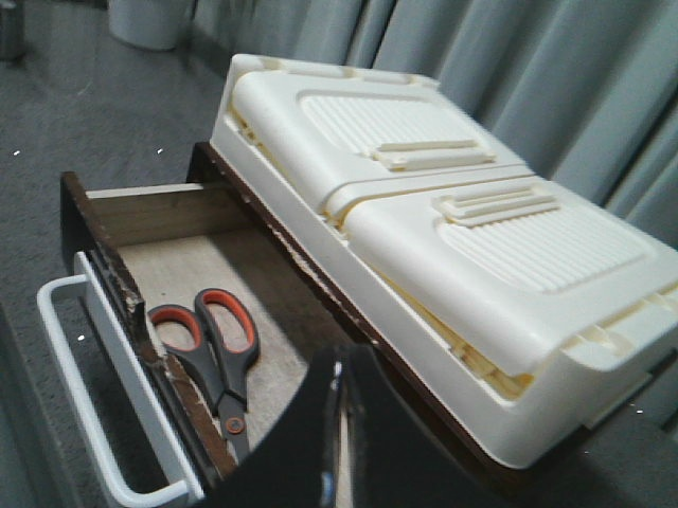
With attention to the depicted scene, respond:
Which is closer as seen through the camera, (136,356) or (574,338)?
(574,338)

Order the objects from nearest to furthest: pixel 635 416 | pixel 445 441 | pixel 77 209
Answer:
1. pixel 445 441
2. pixel 77 209
3. pixel 635 416

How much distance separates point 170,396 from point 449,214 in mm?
191

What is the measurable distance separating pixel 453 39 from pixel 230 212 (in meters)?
0.559

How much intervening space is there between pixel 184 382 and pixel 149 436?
37mm

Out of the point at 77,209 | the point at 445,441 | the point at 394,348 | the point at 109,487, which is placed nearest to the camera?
the point at 109,487

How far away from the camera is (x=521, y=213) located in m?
0.363

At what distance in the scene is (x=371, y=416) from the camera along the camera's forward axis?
0.083m

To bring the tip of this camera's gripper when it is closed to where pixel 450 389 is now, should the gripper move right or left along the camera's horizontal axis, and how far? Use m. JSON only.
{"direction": "right", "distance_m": 0.055}

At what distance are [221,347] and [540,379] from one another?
0.211 m

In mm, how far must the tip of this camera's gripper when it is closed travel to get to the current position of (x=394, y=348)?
184

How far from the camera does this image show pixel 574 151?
2.337 ft

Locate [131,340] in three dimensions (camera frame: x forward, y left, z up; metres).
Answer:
(0.287, 0.116, -0.053)

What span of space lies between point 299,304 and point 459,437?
7.73 inches

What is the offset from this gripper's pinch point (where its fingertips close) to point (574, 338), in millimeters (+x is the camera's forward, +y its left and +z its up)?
(127, -108, -13)

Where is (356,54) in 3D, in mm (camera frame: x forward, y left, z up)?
(937, -24, 339)

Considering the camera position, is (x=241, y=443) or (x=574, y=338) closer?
(x=574, y=338)

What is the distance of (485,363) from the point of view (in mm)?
259

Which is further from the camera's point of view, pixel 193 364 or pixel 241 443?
pixel 193 364

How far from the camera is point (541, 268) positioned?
11.78 inches

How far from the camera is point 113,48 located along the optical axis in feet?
3.481

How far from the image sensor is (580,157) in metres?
0.704

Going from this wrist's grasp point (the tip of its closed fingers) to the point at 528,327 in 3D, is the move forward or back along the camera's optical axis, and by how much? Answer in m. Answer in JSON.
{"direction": "forward", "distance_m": 0.126}

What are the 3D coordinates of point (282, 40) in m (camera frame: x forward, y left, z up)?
(1.093, 0.127, 0.425)

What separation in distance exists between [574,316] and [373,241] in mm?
112

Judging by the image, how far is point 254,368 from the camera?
14.37 inches

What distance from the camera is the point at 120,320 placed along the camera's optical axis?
0.298 metres
